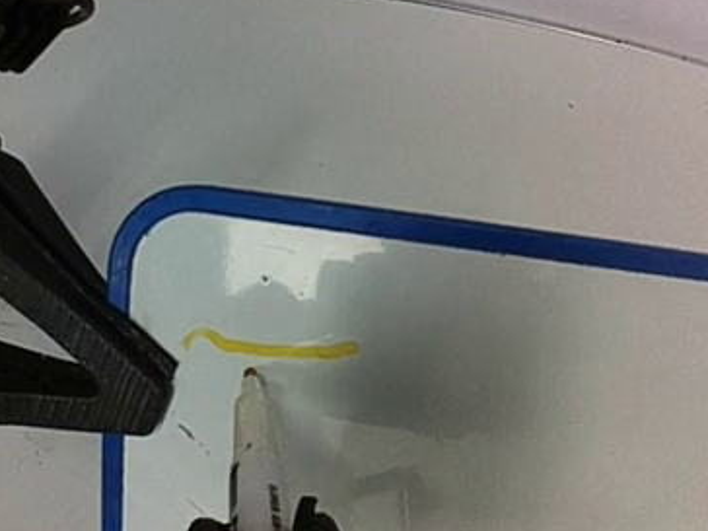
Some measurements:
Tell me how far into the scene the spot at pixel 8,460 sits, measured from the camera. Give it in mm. The camera is 296 millimeters from the spot at pixel 8,460.
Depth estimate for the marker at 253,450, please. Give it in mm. About 111 millimeters from the camera.
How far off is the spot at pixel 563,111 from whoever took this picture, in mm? It's roughly 463 millimeters from the lens.
